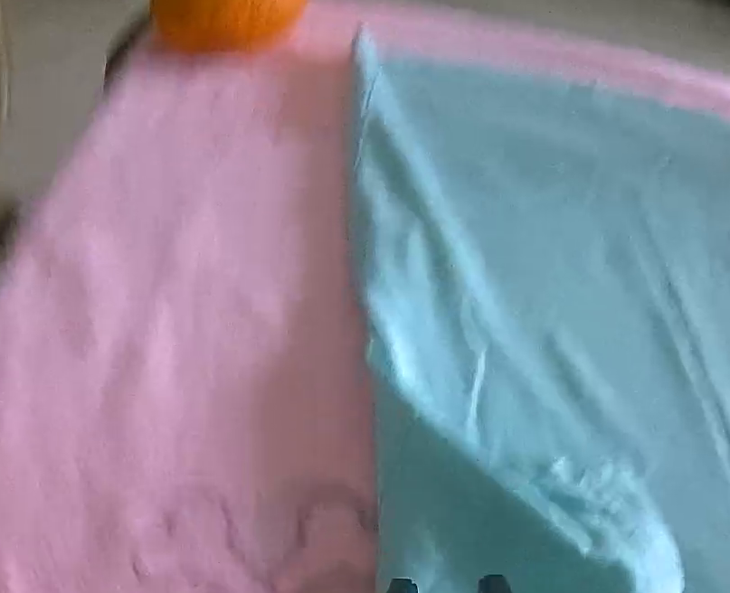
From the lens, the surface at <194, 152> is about 321 millimetres away.
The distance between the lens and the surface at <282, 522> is 195 millimetres.
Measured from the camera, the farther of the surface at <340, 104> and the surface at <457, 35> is the surface at <457, 35>.
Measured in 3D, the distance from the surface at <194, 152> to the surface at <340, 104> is 87 millimetres.
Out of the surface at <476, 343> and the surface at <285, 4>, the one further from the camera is the surface at <285, 4>.
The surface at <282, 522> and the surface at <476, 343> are 98 millimetres apart.
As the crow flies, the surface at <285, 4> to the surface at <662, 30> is 1585 millimetres.
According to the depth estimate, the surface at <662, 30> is 1604 millimetres from the camera.
